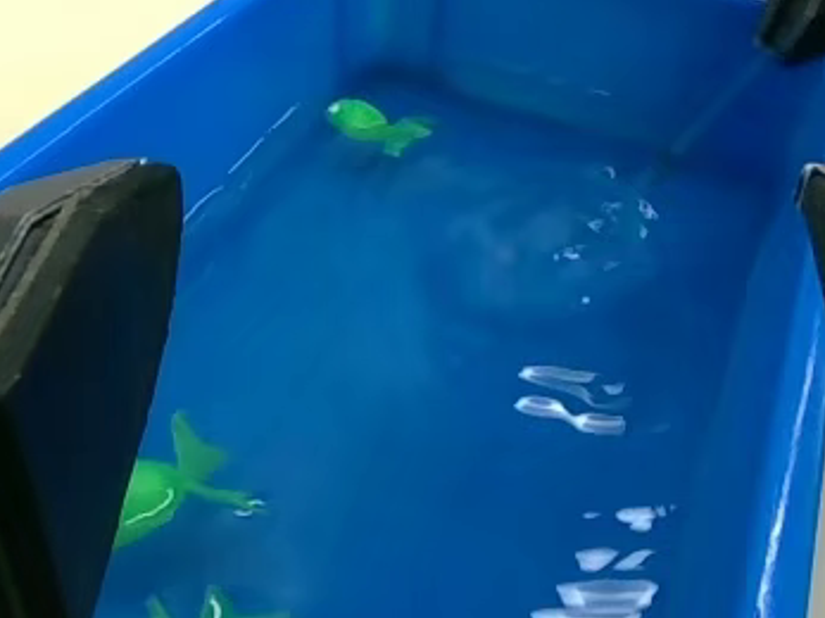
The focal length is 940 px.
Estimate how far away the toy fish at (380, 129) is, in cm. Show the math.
True size ~ 3.5 cm
Endpoints: (326, 112), (414, 140)
Size in pixels = sqrt((414 - 326)**2 + (140 - 112)**2) = 92 px
Depth = focal length * true size / size in pixels = 940 * 3.5 / 92 = 35.8 cm
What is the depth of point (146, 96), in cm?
24.8
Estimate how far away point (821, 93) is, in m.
0.283
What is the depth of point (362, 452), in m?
0.241
